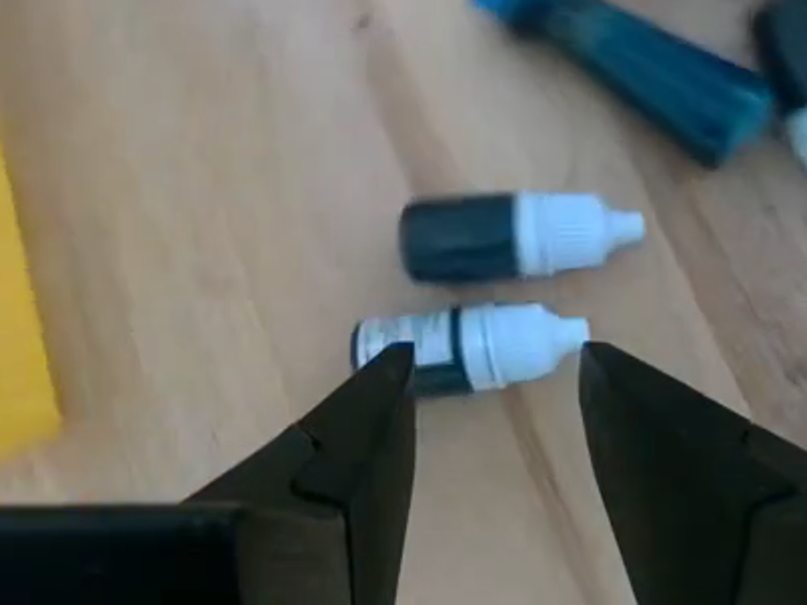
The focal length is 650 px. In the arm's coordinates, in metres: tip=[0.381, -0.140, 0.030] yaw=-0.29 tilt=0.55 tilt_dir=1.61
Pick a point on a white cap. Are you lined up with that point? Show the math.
White cap: pixel (471, 343)
Going straight down, the gripper lands at: (506, 364)
Offset right in the picture ≈ -0.007 m
Offset up in the picture ≈ 0.004 m
Picture right, in the arm's axes = (cos(yaw), sin(yaw)) = (cos(-0.29), sin(-0.29)) = (0.958, -0.286)
Picture up, in the arm's axes = (-sin(yaw), cos(yaw)) = (0.286, 0.958)
Move = offset right × picture right + offset up × picture up = -0.007 × (0.958, -0.286) + 0.004 × (0.286, 0.958) = (-0.006, 0.006) m
Target = tip + move = (0.381, -0.140) + (-0.006, 0.006) = (0.375, -0.134) m
Distance to move = √((-0.006)² + 0.006²) = 0.008 m
Lined up (within 0.02 m)? 0.008 < 0.02, so yes
